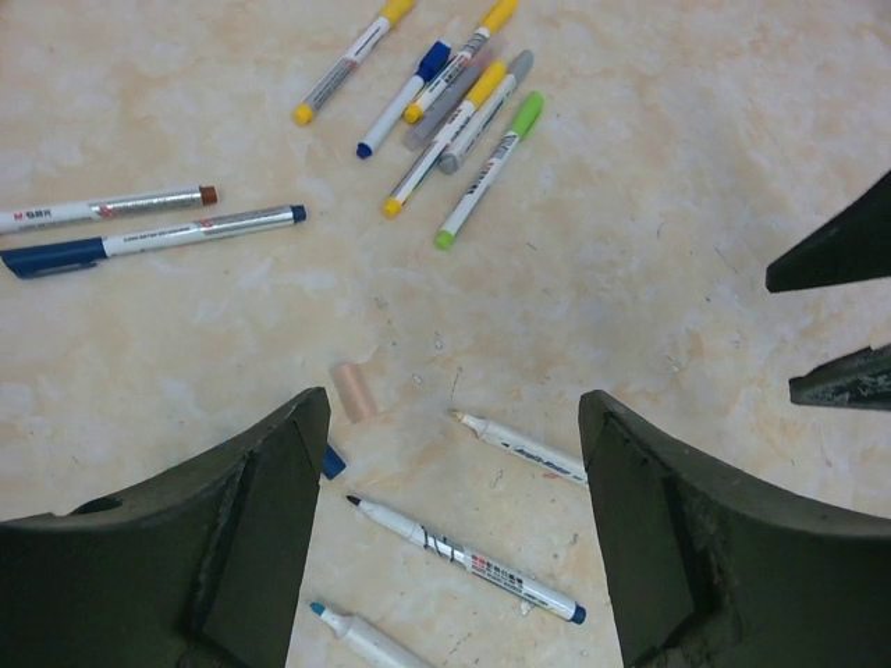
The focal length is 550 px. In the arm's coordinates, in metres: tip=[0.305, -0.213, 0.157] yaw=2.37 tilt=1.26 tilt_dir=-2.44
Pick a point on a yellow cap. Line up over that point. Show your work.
Yellow cap: at (496, 70)
Where the gripper would land: (382, 472)
Gap right in the picture ≈ 0.059 m
Gap up in the picture ≈ 0.263 m
Picture right, in the arm's axes = (cos(yaw), sin(yaw)) = (cos(2.37), sin(2.37)) = (-0.717, 0.697)
Picture up, in the arm's axes = (-sin(yaw), cos(yaw)) = (-0.697, -0.717)
Move = gap right × picture right + gap up × picture up = 0.059 × (-0.717, 0.697) + 0.263 × (-0.697, -0.717) = (-0.226, -0.147) m
Target = tip + move = (0.305, -0.213) + (-0.226, -0.147) = (0.079, -0.360) m
Length of the move = √((-0.226)² + (-0.147)²) = 0.270 m
Lined up to begin with (within 0.02 m)? 0.270 ≥ 0.02, so no
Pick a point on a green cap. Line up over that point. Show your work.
Green cap: at (526, 117)
Where the gripper would land: (382, 472)
Gap right in the picture ≈ 0.082 m
Gap up in the picture ≈ 0.234 m
Picture right, in the arm's axes = (cos(yaw), sin(yaw)) = (cos(2.37), sin(2.37)) = (-0.717, 0.697)
Picture up, in the arm's axes = (-sin(yaw), cos(yaw)) = (-0.697, -0.717)
Move = gap right × picture right + gap up × picture up = 0.082 × (-0.717, 0.697) + 0.234 × (-0.697, -0.717) = (-0.222, -0.111) m
Target = tip + move = (0.305, -0.213) + (-0.222, -0.111) = (0.083, -0.324) m
Length of the move = √((-0.222)² + (-0.111)²) = 0.248 m
Lined up to begin with (within 0.02 m)? 0.248 ≥ 0.02, so no
